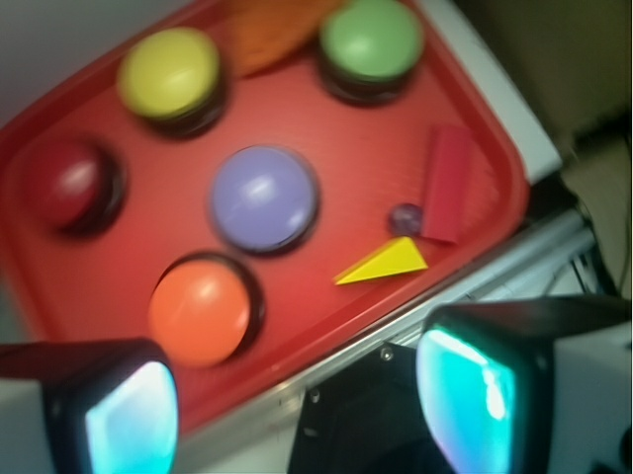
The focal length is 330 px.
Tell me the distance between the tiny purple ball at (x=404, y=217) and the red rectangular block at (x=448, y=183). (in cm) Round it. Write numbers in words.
five centimetres
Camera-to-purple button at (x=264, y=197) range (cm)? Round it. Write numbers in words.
twenty-three centimetres
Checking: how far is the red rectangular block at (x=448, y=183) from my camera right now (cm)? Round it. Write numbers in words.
twenty-five centimetres
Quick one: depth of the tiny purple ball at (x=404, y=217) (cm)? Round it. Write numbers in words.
twenty-four centimetres
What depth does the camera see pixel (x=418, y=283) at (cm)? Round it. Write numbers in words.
twenty-four centimetres
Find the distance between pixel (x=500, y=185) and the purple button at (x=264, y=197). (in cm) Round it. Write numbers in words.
nineteen centimetres
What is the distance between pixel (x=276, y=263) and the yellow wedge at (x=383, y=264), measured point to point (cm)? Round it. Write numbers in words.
eight centimetres
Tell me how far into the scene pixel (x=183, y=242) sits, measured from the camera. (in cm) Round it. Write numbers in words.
twenty-six centimetres
